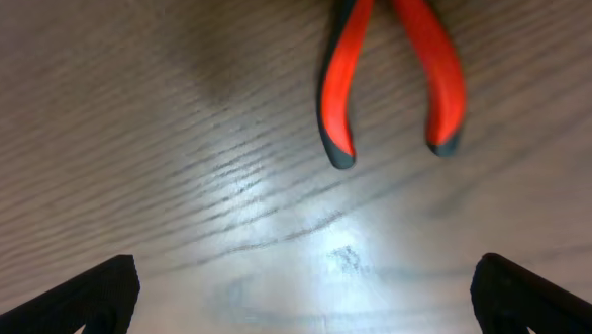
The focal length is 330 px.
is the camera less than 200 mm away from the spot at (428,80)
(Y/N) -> Y
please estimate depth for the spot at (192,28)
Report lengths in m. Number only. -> 0.126
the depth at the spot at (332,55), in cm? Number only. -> 11.8
